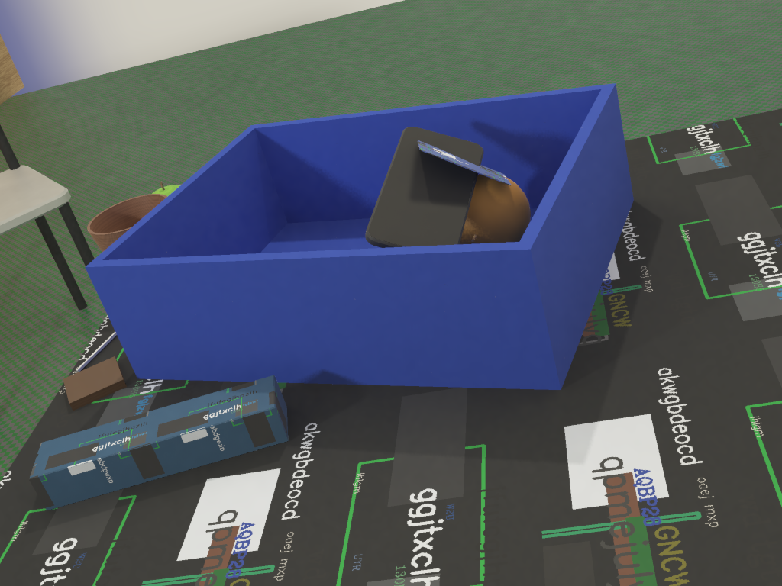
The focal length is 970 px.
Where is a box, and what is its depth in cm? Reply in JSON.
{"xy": [160, 442], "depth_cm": 73.6}
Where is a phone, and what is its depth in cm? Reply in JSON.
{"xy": [424, 193], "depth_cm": 84.7}
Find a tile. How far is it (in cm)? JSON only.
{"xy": [94, 383], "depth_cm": 89.2}
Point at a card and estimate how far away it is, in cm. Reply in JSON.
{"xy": [463, 162], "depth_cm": 86.3}
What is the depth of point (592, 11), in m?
4.161
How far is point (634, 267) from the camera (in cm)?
83.7
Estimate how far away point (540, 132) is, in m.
0.930
